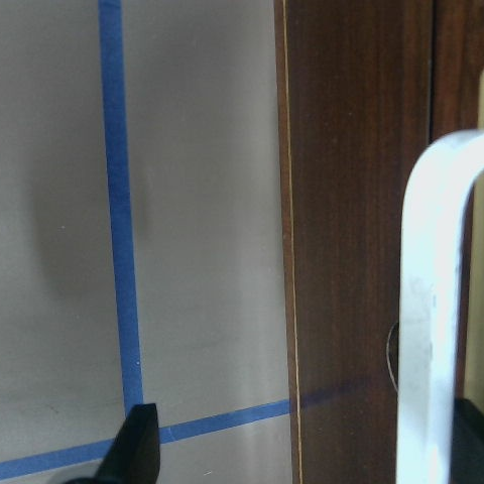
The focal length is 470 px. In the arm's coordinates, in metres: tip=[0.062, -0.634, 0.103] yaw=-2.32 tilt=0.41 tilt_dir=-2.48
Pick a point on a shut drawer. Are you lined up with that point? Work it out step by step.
Shut drawer: pixel (456, 61)
Spot straight below the gripper: (208, 317)
Offset right in the image ≈ 0.042 m
Offset up in the image ≈ 0.112 m
Image right, in the arm's axes = (cos(yaw), sin(yaw)) = (cos(-2.32), sin(-2.32)) = (-0.681, -0.732)
Image up, in the arm's axes = (-sin(yaw), cos(yaw)) = (0.732, -0.681)
Move = offset right × image right + offset up × image up = 0.042 × (-0.681, -0.732) + 0.112 × (0.732, -0.681) = (0.053, -0.107) m
Goal = tip + move = (0.062, -0.634) + (0.053, -0.107) = (0.115, -0.741) m
Length of the move = √(0.053² + (-0.107)²) = 0.119 m
Lined up (within 0.02 m)? 0.119 ≥ 0.02, so no
